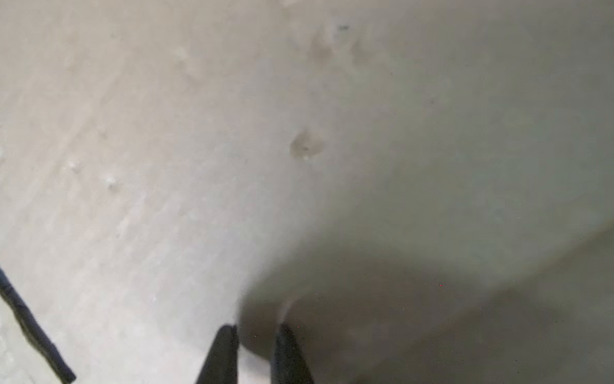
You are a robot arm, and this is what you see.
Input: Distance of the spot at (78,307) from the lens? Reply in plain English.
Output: 120 mm or so.
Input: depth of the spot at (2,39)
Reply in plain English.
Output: 96 mm from the camera.
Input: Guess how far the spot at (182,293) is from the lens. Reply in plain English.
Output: 109 mm, roughly.
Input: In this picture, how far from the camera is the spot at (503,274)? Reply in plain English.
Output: Depth: 91 mm.
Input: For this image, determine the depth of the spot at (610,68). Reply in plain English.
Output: It's 75 mm away.
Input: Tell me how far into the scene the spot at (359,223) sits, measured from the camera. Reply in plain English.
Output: The camera is 93 mm from the spot at (359,223).
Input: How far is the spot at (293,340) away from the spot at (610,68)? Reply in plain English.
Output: roughly 86 mm
